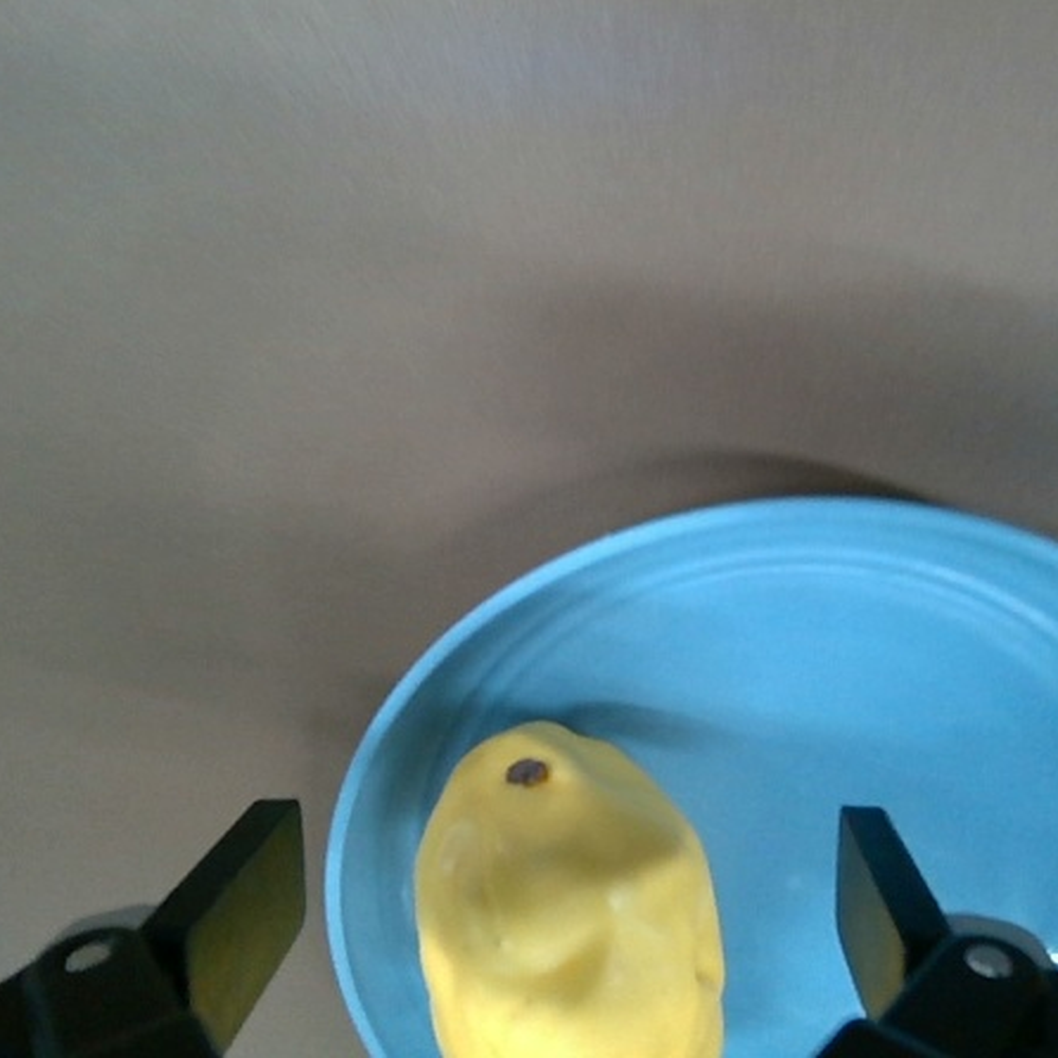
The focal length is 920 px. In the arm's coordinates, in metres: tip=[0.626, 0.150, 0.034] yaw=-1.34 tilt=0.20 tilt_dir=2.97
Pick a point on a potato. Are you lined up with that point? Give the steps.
Potato: pixel (572, 897)
Going straight down, the gripper lands at: (578, 826)
Error right in the picture ~ 0.002 m
Error up in the picture ~ -0.001 m
Picture right, in the arm's axes = (cos(yaw), sin(yaw)) = (cos(-1.34), sin(-1.34)) = (0.229, -0.973)
Picture up, in the arm's axes = (-sin(yaw), cos(yaw)) = (0.973, 0.229)
Move = error right * picture right + error up * picture up = 0.002 * (0.229, -0.973) + (-0.001) * (0.973, 0.229) = (-0.001, -0.002) m
Target = tip + move = (0.626, 0.150) + (-0.001, -0.002) = (0.625, 0.148) m
Length of the move = sqrt((-0.001)**2 + (-0.002)**2) = 0.002 m
Lined up (within 0.02 m)? 0.002 < 0.02, so yes
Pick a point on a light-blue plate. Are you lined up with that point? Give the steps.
Light-blue plate: pixel (1014, 703)
Going straight down, the gripper lands at: (578, 826)
Error right in the picture ~ 0.085 m
Error up in the picture ~ 0.009 m
Picture right, in the arm's axes = (cos(yaw), sin(yaw)) = (cos(-1.34), sin(-1.34)) = (0.229, -0.973)
Picture up, in the arm's axes = (-sin(yaw), cos(yaw)) = (0.973, 0.229)
Move = error right * picture right + error up * picture up = 0.085 * (0.229, -0.973) + 0.009 * (0.973, 0.229) = (0.028, -0.081) m
Target = tip + move = (0.626, 0.150) + (0.028, -0.081) = (0.654, 0.069) m
Length of the move = sqrt(0.028**2 + (-0.081)**2) = 0.086 m
Lined up (within 0.02 m)? 0.086 >= 0.02, so no
